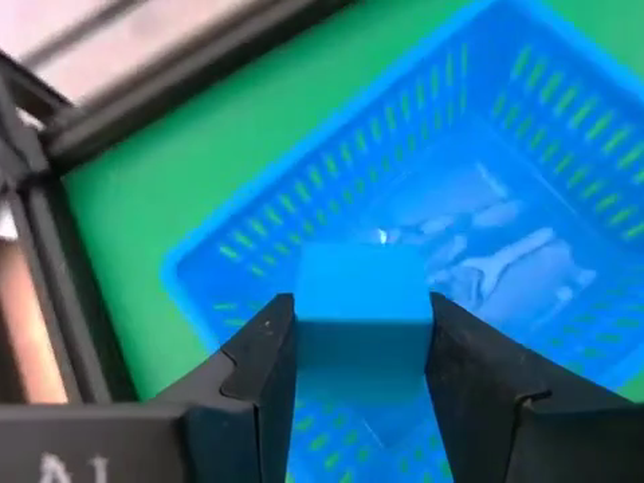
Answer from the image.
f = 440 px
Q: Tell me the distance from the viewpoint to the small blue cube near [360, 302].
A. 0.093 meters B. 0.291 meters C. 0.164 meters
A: A
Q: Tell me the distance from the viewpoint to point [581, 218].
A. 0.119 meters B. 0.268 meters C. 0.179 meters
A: C
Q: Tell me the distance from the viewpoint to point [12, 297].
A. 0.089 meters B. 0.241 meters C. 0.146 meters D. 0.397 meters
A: B
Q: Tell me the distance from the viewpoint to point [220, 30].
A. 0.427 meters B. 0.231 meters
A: B
